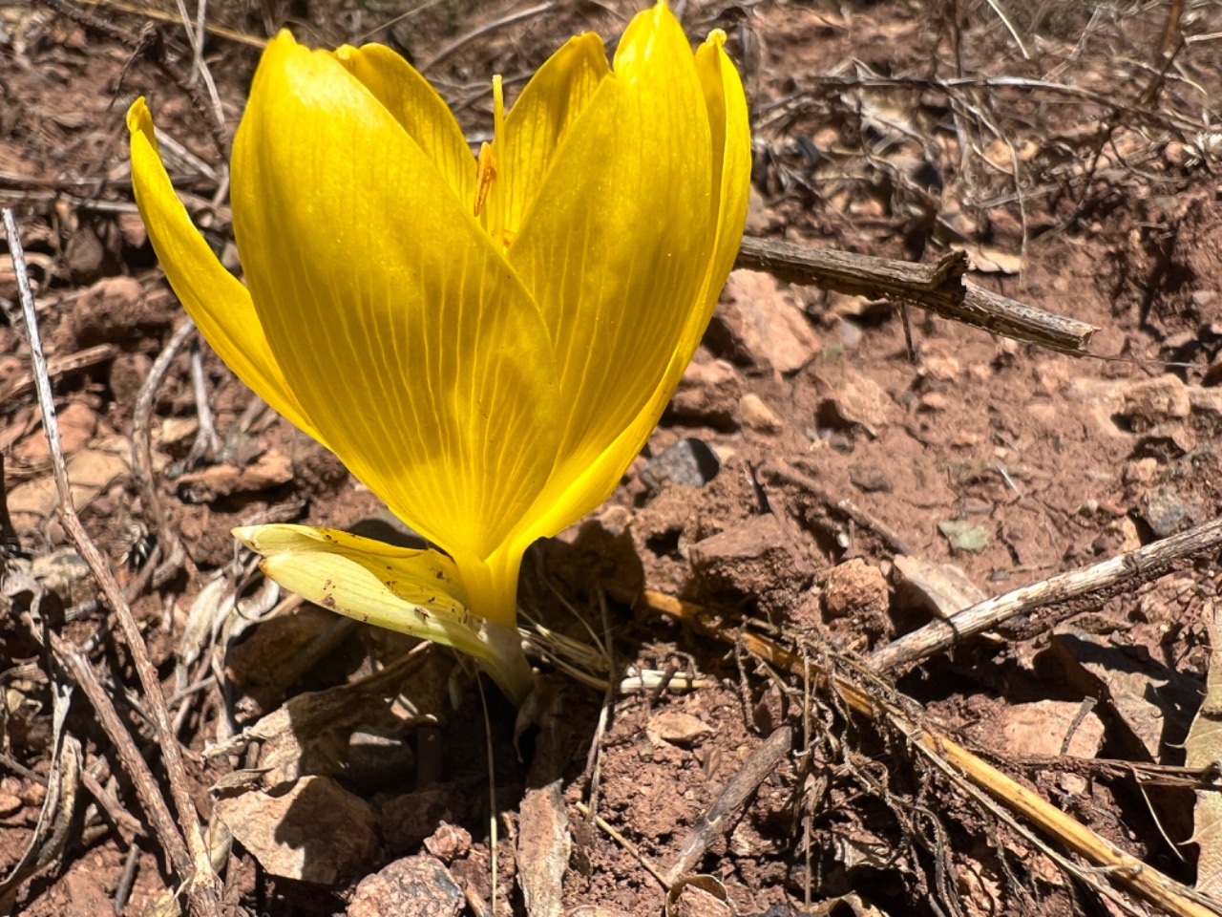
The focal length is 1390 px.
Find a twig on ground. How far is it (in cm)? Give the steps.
Pixel: (917, 290)
Edge pixels: (742, 244), (1091, 334)
Span in pixels = √((1091 - 742)² + (334 - 244)²) = 360 px
Physical span ≈ 3.5 cm
Depth = focal length · physical span / span in pixels = 1390 · 3.5 / 360 = 13.5 cm
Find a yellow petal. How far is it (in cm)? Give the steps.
Pixel: (389, 307)
Edge pixels: (266, 53), (481, 610)
Span in pixels = √((481 - 266)² + (610 - 53)²) = 597 px
Physical span ≈ 4.6 cm
Depth = focal length · physical span / span in pixels = 1390 · 4.6 / 597 = 10.7 cm
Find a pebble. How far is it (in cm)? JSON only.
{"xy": [681, 466], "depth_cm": 16.6}
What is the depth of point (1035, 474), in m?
0.166
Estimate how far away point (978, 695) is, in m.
0.141
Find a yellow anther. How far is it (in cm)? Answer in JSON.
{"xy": [484, 176], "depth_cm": 12.1}
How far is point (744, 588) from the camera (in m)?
0.143
